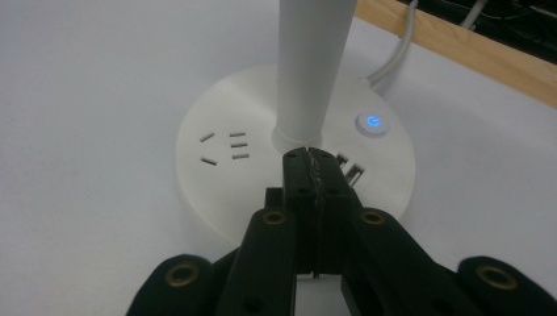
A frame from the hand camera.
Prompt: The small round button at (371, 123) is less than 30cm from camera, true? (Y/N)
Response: Y

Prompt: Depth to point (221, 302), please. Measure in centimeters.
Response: 4.9cm

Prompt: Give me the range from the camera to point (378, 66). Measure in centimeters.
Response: 22.1cm

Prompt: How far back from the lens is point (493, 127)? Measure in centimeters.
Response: 19.2cm

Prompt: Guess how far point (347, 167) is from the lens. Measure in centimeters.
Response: 13.1cm

